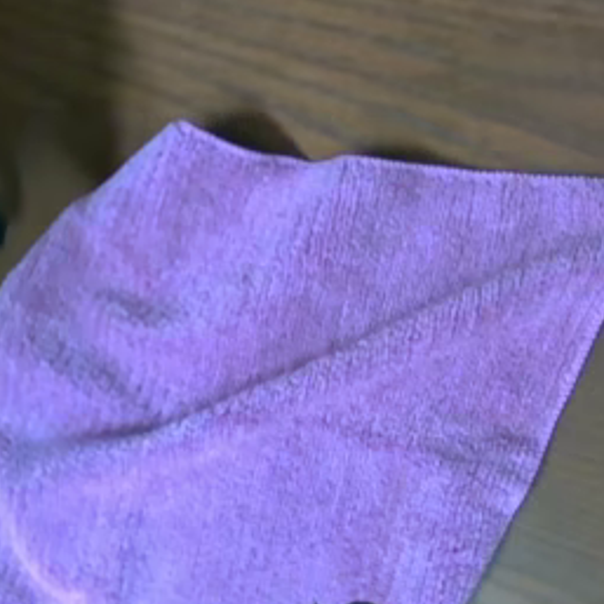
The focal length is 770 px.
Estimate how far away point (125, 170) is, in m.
0.373
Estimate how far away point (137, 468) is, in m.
0.374
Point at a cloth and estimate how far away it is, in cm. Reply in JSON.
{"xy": [271, 363], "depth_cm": 35.2}
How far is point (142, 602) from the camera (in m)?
0.372
